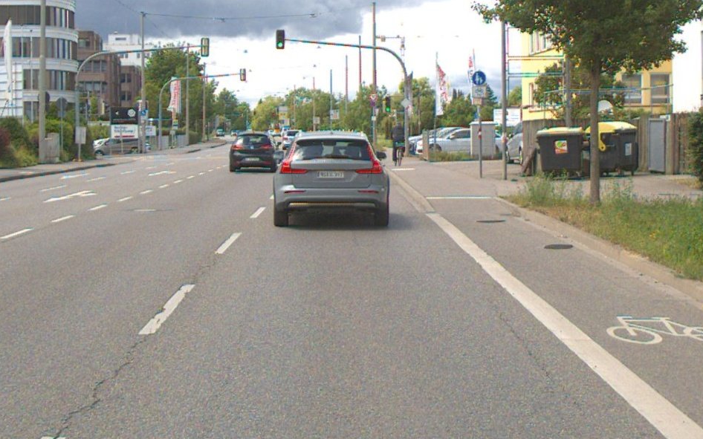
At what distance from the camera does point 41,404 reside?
21.5ft

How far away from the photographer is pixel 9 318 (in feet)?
31.3

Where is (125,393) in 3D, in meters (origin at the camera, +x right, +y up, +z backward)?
(-1.29, -0.94, -6.93)

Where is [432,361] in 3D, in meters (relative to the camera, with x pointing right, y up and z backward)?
(0.54, -0.89, -8.02)

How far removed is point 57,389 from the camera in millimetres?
6912

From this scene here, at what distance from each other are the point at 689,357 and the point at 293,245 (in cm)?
824

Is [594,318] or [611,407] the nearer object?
[611,407]

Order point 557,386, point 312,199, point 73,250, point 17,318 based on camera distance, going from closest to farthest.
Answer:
point 557,386
point 17,318
point 73,250
point 312,199

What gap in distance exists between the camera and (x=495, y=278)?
1237 centimetres

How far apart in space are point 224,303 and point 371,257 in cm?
416

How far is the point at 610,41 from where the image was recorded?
21997 mm

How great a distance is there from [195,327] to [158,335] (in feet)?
1.42

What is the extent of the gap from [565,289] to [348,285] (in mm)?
2084

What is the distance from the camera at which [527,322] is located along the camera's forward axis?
957cm

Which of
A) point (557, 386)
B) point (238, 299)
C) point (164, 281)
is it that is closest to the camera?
point (557, 386)

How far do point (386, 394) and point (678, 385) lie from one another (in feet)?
5.75

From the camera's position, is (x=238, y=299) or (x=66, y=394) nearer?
(x=66, y=394)

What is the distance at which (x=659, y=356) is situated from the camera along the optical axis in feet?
26.8

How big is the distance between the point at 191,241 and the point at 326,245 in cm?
192

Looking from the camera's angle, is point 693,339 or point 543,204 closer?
point 693,339

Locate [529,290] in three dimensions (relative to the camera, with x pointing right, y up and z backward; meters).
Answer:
(1.67, -0.64, -11.36)

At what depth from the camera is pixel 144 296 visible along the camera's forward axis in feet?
35.3

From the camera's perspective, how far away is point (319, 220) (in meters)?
20.3
